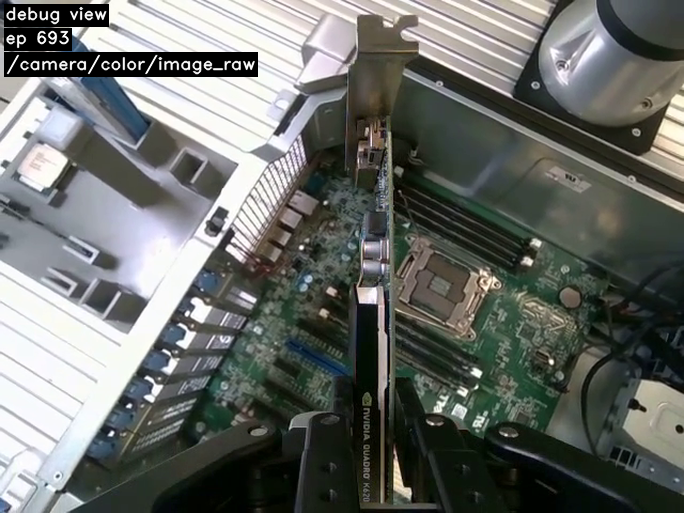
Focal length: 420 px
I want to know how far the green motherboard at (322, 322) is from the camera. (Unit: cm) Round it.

The distance between the lens and the green motherboard at (322, 322) is 39cm.

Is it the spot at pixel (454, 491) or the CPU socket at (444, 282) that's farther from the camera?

Of the spot at pixel (454, 491) and the CPU socket at (444, 282), the one with the larger depth is the CPU socket at (444, 282).

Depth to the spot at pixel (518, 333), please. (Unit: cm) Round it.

Relative to the camera, the spot at pixel (518, 333) sits at a depth of 39cm.

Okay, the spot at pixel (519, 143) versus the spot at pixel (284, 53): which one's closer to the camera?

Of the spot at pixel (519, 143) and the spot at pixel (284, 53), the shallower in depth is the spot at pixel (519, 143).

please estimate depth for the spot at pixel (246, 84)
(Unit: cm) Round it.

The depth of the spot at pixel (246, 84) is 47cm.

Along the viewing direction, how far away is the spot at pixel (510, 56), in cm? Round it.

The spot at pixel (510, 56) lies at roughly 48cm from the camera.

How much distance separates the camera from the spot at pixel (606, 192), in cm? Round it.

The spot at pixel (606, 192) sits 30cm from the camera.

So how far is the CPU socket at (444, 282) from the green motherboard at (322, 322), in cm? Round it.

Going straight from the CPU socket at (444, 282) to the green motherboard at (322, 322) covers 12cm.

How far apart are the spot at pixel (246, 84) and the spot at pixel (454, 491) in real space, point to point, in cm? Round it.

A straight line from the spot at pixel (246, 84) to the spot at pixel (454, 491) would be 48cm long.

